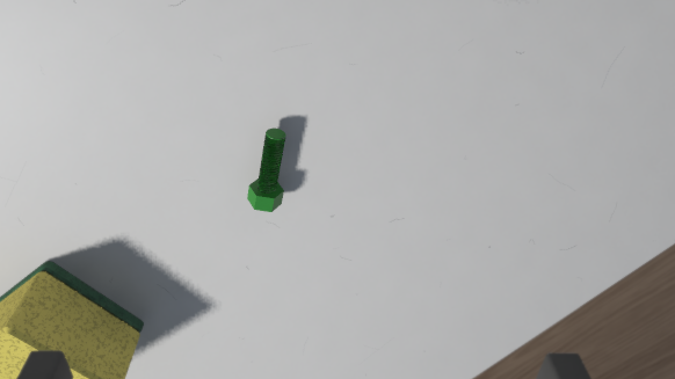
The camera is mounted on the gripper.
1. Check whether the end effector's approach axis comes within 5 cm of the bolt.
yes
2. Teleop check — nudging the hand 6 cm forward, would it still be short of the bolt?
yes
3. How far is the sponge from the end of the gripper fingers in cm? Number only.
16.5
4. Gripper aimed at the spot at pixel (367, 102), within 5 cm?
yes
5. How should I move, left or right, to get my gripper in line with the spot at pixel (145, 264)?
left
